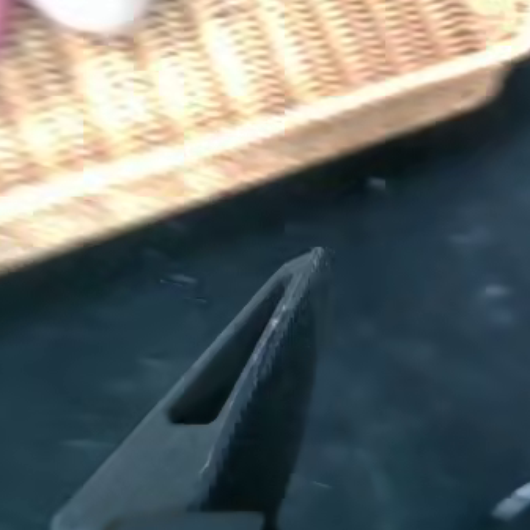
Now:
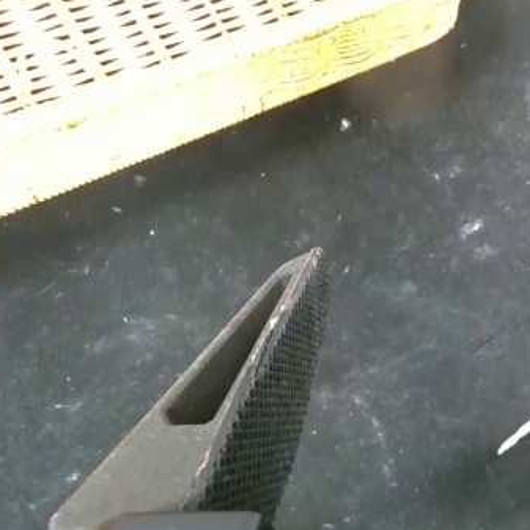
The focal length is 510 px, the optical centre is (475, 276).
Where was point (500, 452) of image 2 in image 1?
[499, 517]
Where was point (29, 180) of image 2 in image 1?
[75, 226]
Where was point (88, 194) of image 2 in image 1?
[127, 236]
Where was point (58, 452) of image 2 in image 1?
[73, 486]
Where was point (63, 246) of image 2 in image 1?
[98, 285]
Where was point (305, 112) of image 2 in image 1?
[341, 169]
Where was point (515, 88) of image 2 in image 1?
out of view
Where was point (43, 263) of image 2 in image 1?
[77, 301]
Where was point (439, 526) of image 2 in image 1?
out of view
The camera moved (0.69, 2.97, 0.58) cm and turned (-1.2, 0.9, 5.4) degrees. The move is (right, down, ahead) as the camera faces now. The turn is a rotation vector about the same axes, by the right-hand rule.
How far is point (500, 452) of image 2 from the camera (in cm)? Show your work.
Match in image 1: (499, 517)
Lens distortion: small
With the camera's turn undone = (499, 517) rotated by (1.2, -0.9, -5.4) degrees = (513, 501)
Shift in y = 501 − 452 = 49 px
Pixels from centre = 501 − 276 = 225 px
Depth = (focal length × move down − pixels from centre × move ahead) ÷ shift = (510 × 2.97 − 225 × 0.58) ÷ 49 = (1514.7 − 130.5) ÷ 49 = 1384.2 ÷ 49 = 28.2 cm
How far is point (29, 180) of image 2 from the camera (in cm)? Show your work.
Match in image 1: (75, 226)
Lens distortion: too large to triangulate
Depth by eye ≈ 20.5 cm
